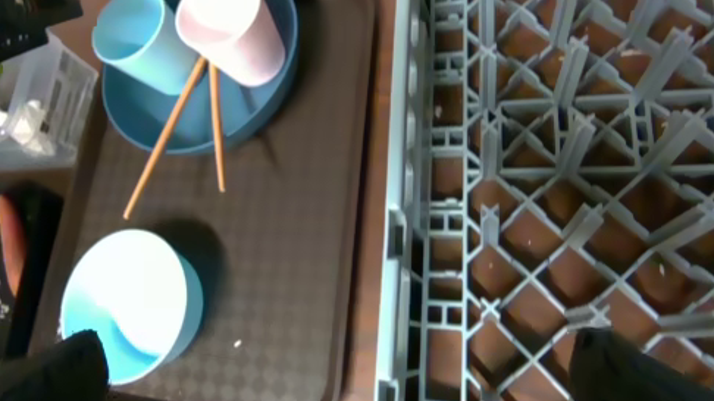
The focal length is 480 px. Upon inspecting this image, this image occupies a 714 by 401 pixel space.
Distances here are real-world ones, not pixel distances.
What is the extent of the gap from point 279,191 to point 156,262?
0.123 meters

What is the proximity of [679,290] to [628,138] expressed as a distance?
10.6 centimetres

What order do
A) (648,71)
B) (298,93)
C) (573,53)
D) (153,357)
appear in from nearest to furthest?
(573,53), (648,71), (153,357), (298,93)

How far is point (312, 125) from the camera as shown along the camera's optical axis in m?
0.424

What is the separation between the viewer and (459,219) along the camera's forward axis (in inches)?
14.28

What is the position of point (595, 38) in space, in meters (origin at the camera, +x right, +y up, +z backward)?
(0.185, 0.126, -0.379)

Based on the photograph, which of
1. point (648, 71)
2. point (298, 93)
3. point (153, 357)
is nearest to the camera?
point (648, 71)

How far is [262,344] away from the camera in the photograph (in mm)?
380

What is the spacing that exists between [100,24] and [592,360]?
0.461m

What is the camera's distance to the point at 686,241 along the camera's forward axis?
12.18 inches

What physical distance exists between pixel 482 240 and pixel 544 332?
0.241 feet

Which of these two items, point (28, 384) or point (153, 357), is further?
point (153, 357)

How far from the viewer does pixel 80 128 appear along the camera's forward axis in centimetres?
47.3

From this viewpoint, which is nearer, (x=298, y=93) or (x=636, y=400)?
(x=636, y=400)

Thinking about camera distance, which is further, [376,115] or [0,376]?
[376,115]

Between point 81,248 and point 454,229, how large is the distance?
35.4 centimetres

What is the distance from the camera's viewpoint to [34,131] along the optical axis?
42.1 centimetres

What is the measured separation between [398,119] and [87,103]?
36.4cm

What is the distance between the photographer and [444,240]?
0.361 metres

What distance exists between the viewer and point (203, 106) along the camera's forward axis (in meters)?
0.457

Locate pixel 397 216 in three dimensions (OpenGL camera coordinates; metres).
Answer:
(0.024, -0.010, -0.290)

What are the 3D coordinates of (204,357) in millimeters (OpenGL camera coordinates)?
(-127, -131, -389)

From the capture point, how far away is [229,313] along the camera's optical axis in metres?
0.394
